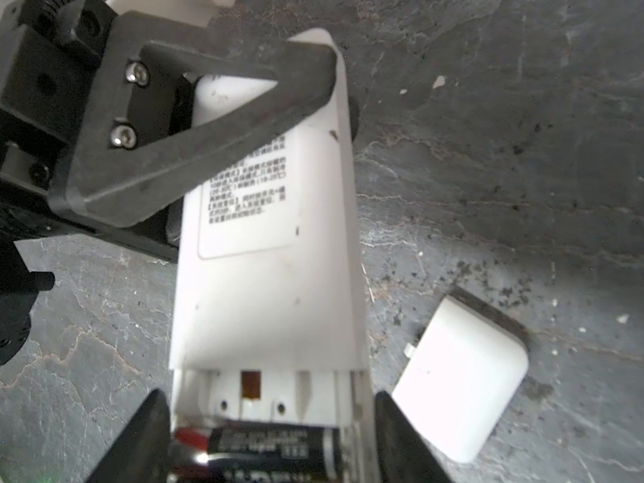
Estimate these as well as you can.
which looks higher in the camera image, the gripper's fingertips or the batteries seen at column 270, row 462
In the camera image, the gripper's fingertips appear higher than the batteries seen at column 270, row 462.
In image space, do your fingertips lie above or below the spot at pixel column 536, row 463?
In the 2D image, the fingertips are above the spot at pixel column 536, row 463.
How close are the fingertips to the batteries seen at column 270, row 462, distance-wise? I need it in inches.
0.6 inches from the fingertips.
